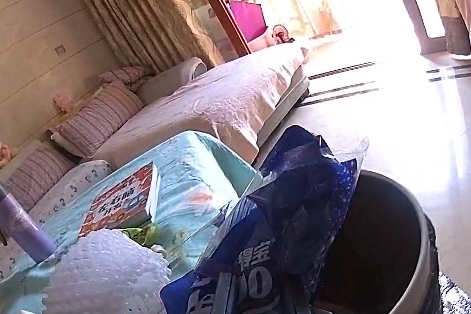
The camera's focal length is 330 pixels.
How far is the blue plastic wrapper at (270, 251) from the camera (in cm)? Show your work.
Physical span ~ 4.3 cm
Edge pixels: (226, 217), (315, 287)
Span in the image = sqrt((315 - 226)**2 + (287 - 217)**2) = 113 px
Distance from the camera = focal length * physical span / span in the image = 330 * 4.3 / 113 = 12.6 cm
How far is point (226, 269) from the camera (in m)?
0.120
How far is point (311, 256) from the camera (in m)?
0.116
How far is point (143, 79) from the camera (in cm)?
267.9
